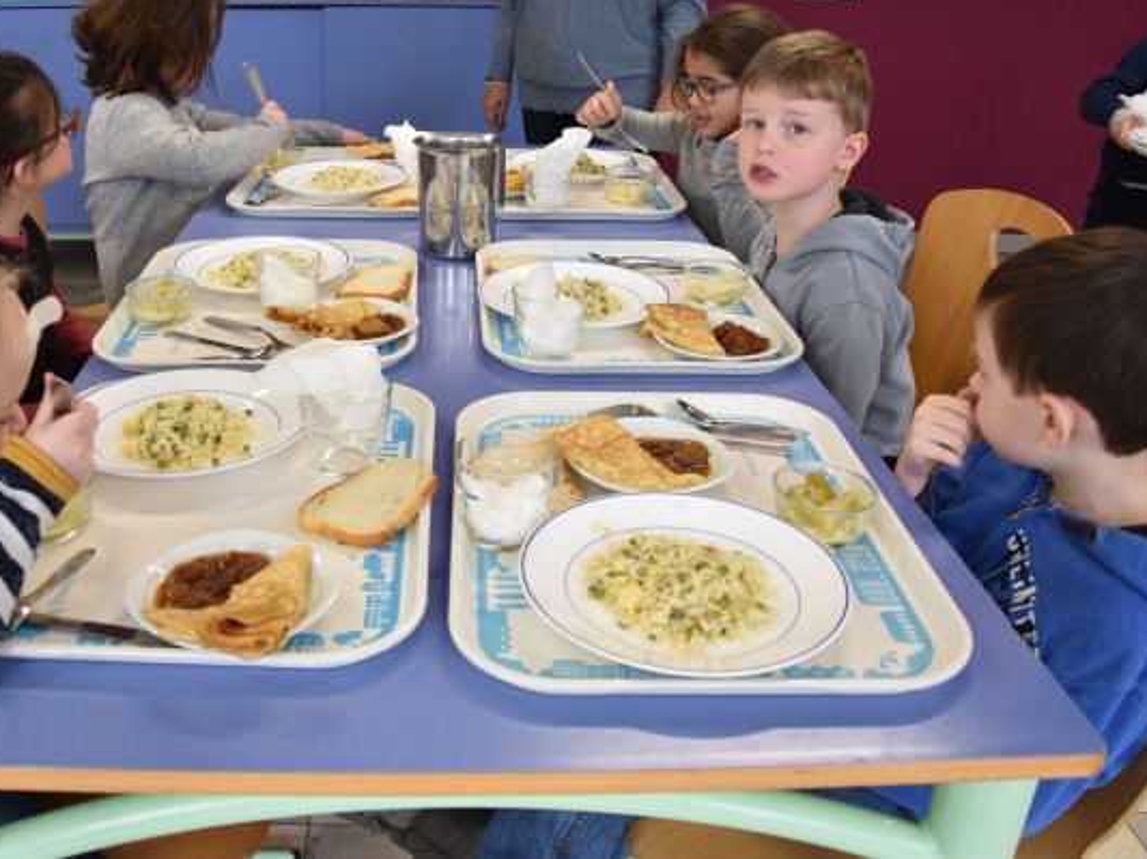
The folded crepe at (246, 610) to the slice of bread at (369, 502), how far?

18.1 cm.

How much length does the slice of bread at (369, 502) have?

11.4 cm.

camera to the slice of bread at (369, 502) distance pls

118.8 cm.

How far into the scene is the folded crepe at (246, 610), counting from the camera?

103.4 cm.

